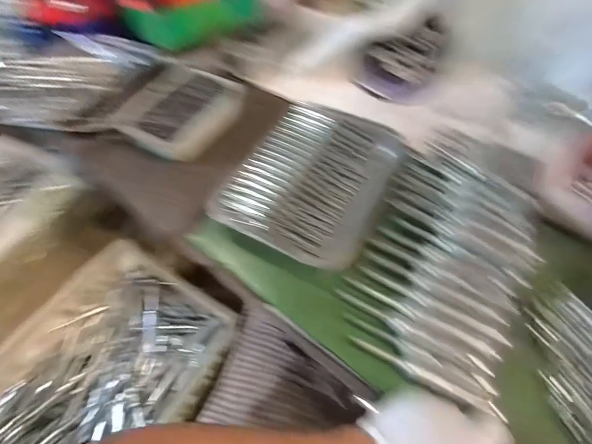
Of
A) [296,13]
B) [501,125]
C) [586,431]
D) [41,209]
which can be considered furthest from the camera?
[41,209]

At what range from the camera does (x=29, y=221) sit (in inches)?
34.51

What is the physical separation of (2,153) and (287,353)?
3.656 ft

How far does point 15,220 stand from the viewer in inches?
33.76

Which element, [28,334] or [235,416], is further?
[28,334]

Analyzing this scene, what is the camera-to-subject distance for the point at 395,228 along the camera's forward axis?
38.6cm

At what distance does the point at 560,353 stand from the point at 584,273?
0.360 ft

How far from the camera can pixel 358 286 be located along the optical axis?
0.347 m

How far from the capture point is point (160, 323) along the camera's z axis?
27.02 inches

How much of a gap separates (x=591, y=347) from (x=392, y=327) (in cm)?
20.5

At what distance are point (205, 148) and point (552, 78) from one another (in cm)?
65.3

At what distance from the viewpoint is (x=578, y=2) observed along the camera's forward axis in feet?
1.735

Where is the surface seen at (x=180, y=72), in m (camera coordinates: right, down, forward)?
(-0.204, -0.264, 0.546)

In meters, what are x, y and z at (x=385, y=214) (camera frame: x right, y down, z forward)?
(0.114, -0.009, 0.395)

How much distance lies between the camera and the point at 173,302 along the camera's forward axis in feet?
2.328

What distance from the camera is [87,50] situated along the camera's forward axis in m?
0.576

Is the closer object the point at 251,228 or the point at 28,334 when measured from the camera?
the point at 251,228

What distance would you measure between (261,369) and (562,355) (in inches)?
14.23

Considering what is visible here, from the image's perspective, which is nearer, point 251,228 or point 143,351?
point 251,228

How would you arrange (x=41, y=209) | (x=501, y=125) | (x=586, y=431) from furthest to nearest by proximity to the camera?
(x=41, y=209) → (x=501, y=125) → (x=586, y=431)

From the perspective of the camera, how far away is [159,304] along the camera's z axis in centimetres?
69.7

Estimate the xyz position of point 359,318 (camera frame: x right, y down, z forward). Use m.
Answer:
(0.069, 0.105, 0.335)

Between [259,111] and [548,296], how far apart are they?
476 mm
